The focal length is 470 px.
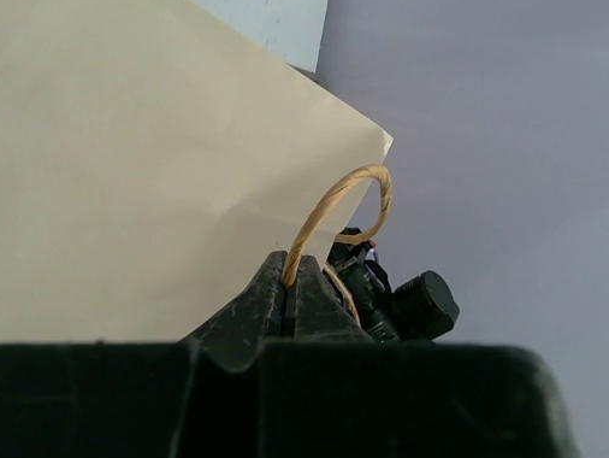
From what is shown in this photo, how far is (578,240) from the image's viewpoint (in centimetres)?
77.5

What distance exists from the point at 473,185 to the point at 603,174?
0.661 feet

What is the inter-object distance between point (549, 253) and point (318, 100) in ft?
2.243

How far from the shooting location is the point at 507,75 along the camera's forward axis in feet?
2.571

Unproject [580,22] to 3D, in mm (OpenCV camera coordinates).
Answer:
(441, -329, 728)

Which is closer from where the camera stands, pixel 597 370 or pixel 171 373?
pixel 171 373

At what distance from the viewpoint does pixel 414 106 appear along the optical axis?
855 millimetres

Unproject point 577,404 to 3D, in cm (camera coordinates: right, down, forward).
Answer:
(47.5, 30.5, 82.1)

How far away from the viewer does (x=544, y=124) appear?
77.0cm

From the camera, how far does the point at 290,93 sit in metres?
0.258

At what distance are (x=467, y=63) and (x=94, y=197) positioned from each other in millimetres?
754

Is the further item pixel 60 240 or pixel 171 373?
pixel 60 240

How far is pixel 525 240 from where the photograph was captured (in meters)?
0.809

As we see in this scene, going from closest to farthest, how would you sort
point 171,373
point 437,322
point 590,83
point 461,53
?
point 171,373, point 437,322, point 590,83, point 461,53

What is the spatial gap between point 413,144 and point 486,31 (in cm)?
22.5

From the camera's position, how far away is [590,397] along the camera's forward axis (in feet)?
2.658

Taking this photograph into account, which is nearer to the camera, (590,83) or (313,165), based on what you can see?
(313,165)

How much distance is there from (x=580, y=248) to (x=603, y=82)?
0.884 ft

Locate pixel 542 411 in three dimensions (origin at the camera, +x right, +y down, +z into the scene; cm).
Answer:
(1.6, 1.2, 3.1)

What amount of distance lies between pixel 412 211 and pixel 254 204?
27.04 inches

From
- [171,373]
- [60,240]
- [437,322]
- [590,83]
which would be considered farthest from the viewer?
[590,83]

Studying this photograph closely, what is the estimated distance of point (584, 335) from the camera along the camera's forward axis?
79.8cm

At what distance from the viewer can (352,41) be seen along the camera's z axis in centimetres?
88.2
